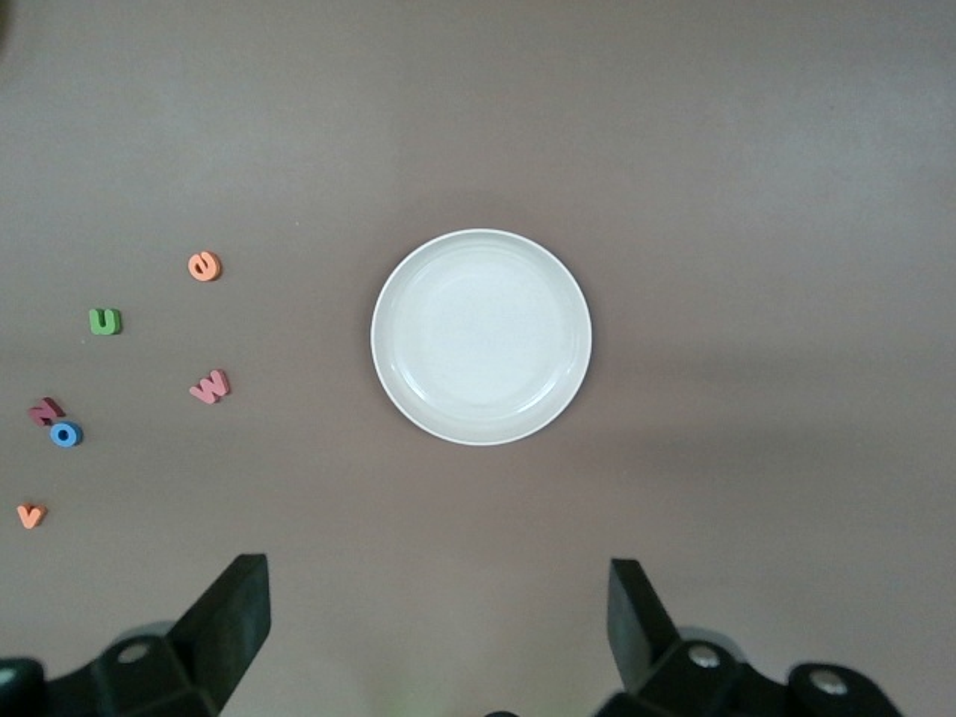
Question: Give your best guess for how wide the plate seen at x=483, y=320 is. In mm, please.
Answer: 198 millimeters

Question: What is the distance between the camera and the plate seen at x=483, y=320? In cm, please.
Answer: 54 centimeters

